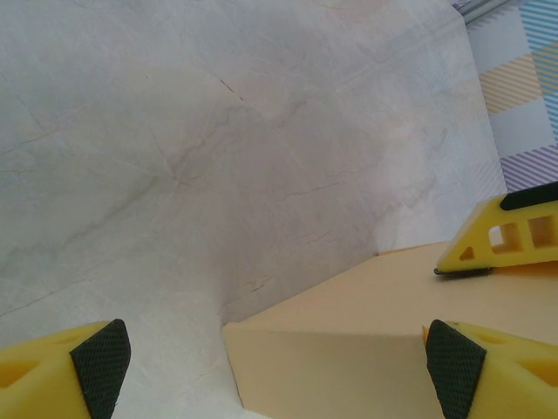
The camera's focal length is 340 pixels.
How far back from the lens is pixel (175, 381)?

About 5.7 inches

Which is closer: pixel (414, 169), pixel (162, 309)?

Pixel (162, 309)

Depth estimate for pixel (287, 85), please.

About 9.2 inches

